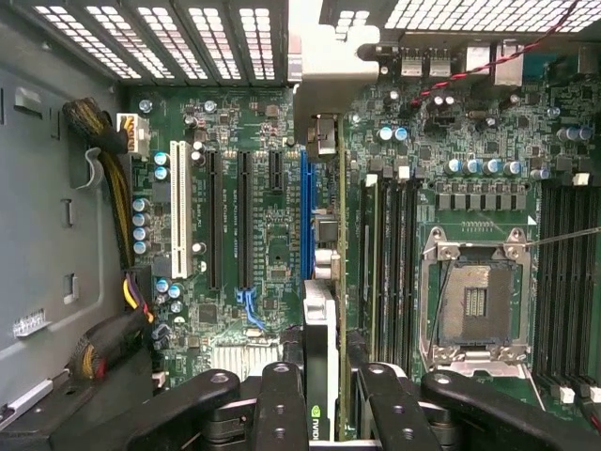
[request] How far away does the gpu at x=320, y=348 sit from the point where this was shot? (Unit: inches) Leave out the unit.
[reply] 5.1
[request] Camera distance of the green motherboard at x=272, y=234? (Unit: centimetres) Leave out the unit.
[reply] 24.6
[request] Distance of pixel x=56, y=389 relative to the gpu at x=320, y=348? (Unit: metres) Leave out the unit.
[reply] 0.128
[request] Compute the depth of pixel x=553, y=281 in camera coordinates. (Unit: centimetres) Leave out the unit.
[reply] 25.2
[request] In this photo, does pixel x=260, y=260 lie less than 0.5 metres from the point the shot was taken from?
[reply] Yes
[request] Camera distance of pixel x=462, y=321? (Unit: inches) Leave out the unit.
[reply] 9.9
